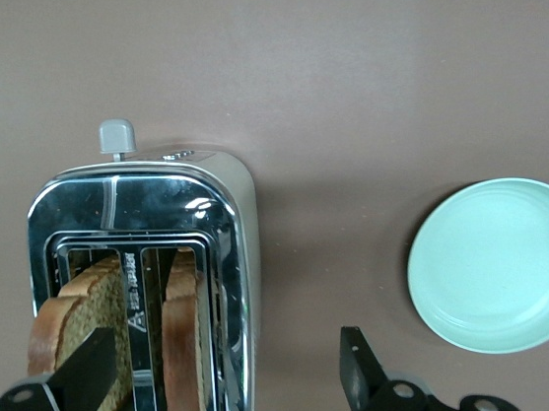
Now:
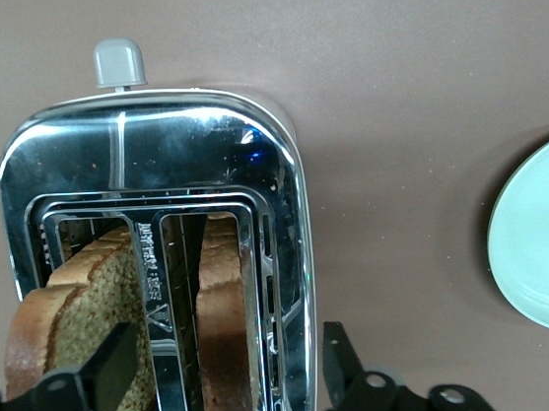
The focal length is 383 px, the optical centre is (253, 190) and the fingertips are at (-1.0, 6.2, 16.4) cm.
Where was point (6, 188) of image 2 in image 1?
[33, 226]
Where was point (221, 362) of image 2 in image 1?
[177, 348]
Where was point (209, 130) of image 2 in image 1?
[176, 191]
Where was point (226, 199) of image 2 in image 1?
[187, 238]
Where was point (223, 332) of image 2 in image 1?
[179, 328]
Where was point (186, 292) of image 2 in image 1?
[159, 305]
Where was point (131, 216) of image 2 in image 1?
[120, 248]
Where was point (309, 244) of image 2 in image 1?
[246, 272]
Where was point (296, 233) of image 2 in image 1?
[235, 262]
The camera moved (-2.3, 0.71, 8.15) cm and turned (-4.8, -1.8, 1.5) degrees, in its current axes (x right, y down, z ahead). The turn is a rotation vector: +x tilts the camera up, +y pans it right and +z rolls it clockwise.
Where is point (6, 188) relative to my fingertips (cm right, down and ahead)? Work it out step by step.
In image 1: (33, 226)
Lens distortion: small
With the camera's turn undone = (33, 226) rotated by (4.8, 1.8, -1.5) degrees = (50, 199)
Shift in x = 50 - 6 = 44 px
Pixels from centre = 50 - 253 = -203 px
Depth = (focal length * move right - pixels from centre * move ahead) / shift = (383 * (-2.3) - (-203) * 8.15) / 44 = (-880.9 - (-1654.45)) / 44 = 773.55 / 44 = 17.6 cm
Right of the camera = (x - centre x) * depth / focal length = (6 - 253) * 17.6 / 383 = -11.4 cm
Down from the camera = (y - centre y) * depth / focal length = (188 - 190) * 17.6 / 383 = -0.1 cm
Offset = (right, down, depth) - fingertips = (-11.4, -0.1, 17.6) - (-1.0, 6.2, 16.4) = (-10.4, -6.3, 1.2) cm
Is that point where the fingertips would close? no
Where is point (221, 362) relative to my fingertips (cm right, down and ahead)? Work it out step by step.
In image 1: (177, 348)
Lens distortion: small
With the camera's turn undone = (177, 348) rotated by (4.8, 1.8, -1.5) degrees = (195, 313)
Shift in y = 313 - 362 = -49 px
Pixels from centre = 313 - 190 = 123 px
Depth = (focal length * move down - pixels from centre * move ahead) / shift = (383 * 0.71 - 123 * 8.15) / (-49) = (271.93 - 1002.45) / (-49) = -730.52 / (-49) = 14.9 cm
Right of the camera = (x - centre x) * depth / focal length = (221 - 253) * 14.9 / 383 = -1.2 cm
Down from the camera = (y - centre y) * depth / focal length = (362 - 190) * 14.9 / 383 = 6.7 cm
Offset = (right, down, depth) - fingertips = (-1.2, 6.7, 14.9) - (-1.0, 6.2, 16.4) = (-0.2, 0.5, -1.5) cm
Is that point where the fingertips would close? yes
